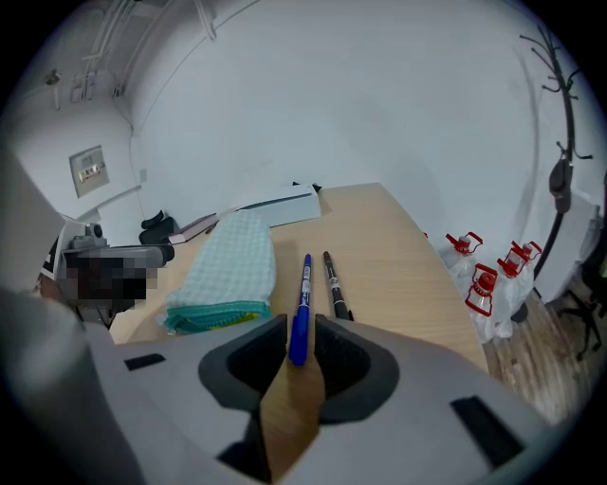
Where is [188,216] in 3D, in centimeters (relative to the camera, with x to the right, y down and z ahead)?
(-117.3, -29.9, 122.8)

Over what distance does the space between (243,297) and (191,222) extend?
161.1 centimetres

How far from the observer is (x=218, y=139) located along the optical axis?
728 mm

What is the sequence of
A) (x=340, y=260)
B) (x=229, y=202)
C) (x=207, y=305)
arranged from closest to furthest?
(x=207, y=305), (x=340, y=260), (x=229, y=202)

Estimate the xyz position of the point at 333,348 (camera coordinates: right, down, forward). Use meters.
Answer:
(0.018, 0.060, 0.073)

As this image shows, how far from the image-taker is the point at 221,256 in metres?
0.152

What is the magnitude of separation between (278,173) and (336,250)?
0.699 m

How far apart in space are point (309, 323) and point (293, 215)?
0.891 feet

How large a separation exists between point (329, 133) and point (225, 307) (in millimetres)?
761

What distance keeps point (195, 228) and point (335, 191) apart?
63.0 centimetres

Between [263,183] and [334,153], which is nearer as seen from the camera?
[334,153]

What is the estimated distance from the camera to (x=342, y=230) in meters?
0.265

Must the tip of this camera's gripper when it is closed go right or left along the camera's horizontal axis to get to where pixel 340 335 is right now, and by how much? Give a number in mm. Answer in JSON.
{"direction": "right", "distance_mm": 28}

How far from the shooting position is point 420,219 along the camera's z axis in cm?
60.6

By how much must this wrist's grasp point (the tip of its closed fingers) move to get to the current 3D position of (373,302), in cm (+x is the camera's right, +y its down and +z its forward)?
(7.4, 0.2, 1.8)

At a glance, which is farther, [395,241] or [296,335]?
[395,241]

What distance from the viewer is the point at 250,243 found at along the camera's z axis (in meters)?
0.173

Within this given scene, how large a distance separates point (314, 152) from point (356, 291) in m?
0.709

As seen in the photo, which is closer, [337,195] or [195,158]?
[337,195]

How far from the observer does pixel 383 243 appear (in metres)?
0.199

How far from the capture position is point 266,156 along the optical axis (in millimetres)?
716

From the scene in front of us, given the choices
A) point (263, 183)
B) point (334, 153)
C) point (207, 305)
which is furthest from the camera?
point (263, 183)

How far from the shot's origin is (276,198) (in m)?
0.355

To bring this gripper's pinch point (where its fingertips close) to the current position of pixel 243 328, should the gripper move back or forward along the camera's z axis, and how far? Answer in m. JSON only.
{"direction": "back", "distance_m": 0.028}

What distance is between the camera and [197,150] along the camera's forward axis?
0.811 metres

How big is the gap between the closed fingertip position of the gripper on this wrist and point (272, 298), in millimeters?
60

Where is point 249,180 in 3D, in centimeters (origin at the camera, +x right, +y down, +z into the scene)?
(-33.0, -40.7, 82.1)
